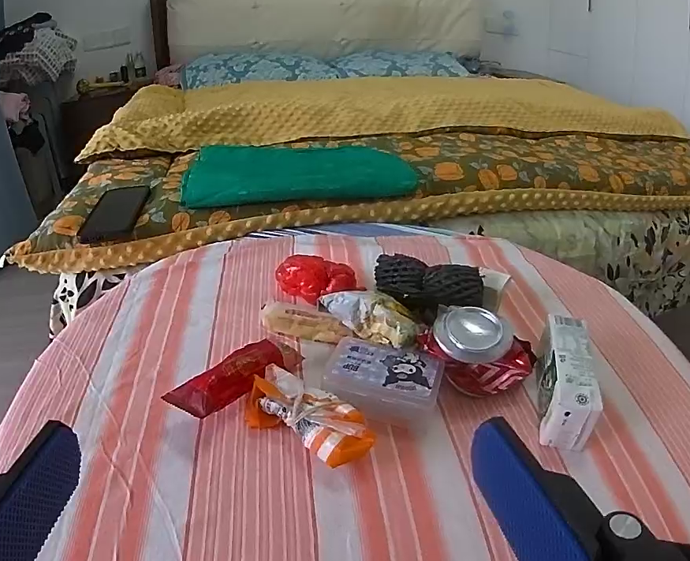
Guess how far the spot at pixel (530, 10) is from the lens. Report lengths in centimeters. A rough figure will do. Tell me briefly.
257 centimeters or so.

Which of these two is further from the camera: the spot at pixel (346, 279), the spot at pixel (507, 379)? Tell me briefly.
I'd go with the spot at pixel (346, 279).

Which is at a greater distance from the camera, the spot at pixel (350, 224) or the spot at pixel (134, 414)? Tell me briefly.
The spot at pixel (350, 224) is the farther one.

